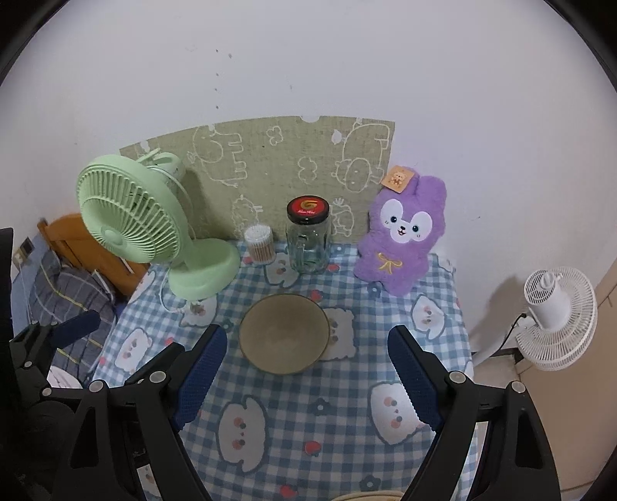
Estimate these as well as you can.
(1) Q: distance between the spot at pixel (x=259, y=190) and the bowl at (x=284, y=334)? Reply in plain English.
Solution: The 3D distance between the spot at pixel (x=259, y=190) and the bowl at (x=284, y=334) comes to 28.2 cm.
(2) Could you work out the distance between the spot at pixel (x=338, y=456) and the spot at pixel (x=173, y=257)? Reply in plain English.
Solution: The spot at pixel (x=338, y=456) and the spot at pixel (x=173, y=257) sit about 39.1 cm from each other.
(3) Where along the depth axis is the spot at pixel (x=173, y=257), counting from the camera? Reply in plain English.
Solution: The spot at pixel (x=173, y=257) sits 34.5 cm from the camera.
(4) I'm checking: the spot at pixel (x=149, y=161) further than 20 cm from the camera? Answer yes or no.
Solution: Yes.
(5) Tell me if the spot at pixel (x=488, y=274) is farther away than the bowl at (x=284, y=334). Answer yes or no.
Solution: Yes.
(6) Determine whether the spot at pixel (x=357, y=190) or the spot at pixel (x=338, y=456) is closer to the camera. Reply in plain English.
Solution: Comparing how far the spot at pixel (x=357, y=190) and the spot at pixel (x=338, y=456) are from the camera, the nearer is the spot at pixel (x=338, y=456).
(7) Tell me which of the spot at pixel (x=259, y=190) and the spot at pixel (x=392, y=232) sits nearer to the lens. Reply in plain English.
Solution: In the comparison between the spot at pixel (x=259, y=190) and the spot at pixel (x=392, y=232), the closer to the camera is the spot at pixel (x=392, y=232).
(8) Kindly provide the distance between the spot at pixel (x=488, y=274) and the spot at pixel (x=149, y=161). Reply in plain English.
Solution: Between the spot at pixel (x=488, y=274) and the spot at pixel (x=149, y=161), the distance is 80.7 cm.
